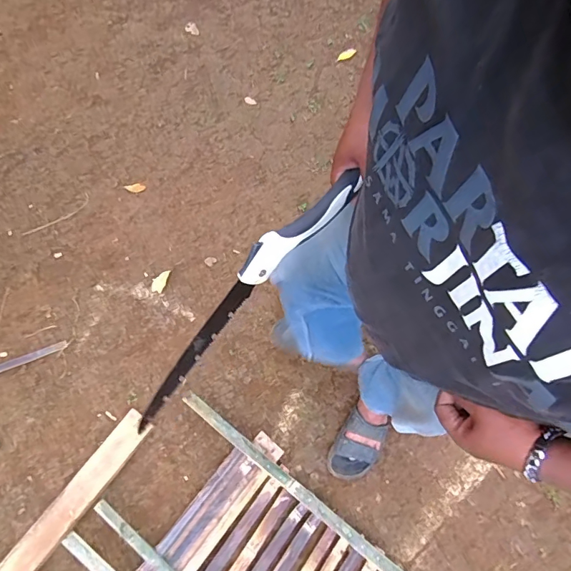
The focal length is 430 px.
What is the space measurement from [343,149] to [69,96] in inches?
66.10

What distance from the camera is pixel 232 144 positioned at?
1695 millimetres

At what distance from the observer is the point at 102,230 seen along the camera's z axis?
153.5 cm

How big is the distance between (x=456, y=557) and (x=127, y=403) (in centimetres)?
99.5

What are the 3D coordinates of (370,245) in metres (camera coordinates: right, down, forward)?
(0.069, -0.033, 0.352)

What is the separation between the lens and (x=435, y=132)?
9.18 inches

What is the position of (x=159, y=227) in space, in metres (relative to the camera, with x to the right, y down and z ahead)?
(-0.452, -0.209, 1.547)

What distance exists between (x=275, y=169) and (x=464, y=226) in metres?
1.464

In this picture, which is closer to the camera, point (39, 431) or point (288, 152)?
point (39, 431)

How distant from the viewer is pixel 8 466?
1224 mm

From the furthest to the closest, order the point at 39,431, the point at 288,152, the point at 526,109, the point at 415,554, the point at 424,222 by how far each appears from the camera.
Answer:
the point at 288,152 > the point at 39,431 > the point at 415,554 > the point at 424,222 > the point at 526,109

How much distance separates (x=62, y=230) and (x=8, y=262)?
20.2 centimetres

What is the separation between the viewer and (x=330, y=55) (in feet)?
6.247

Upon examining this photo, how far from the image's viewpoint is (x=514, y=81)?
0.609 ft

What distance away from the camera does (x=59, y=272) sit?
146.3 cm

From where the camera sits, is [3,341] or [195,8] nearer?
[3,341]

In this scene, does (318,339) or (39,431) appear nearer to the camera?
(318,339)

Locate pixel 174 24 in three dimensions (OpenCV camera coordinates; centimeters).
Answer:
(-51.3, -120.3, 199.4)

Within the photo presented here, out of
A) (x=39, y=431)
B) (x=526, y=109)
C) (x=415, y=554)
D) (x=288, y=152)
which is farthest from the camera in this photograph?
(x=288, y=152)

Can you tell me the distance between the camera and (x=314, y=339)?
98.9cm

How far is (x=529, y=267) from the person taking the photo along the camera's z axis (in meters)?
0.202

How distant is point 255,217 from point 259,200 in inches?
2.75

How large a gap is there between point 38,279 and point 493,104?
1569mm
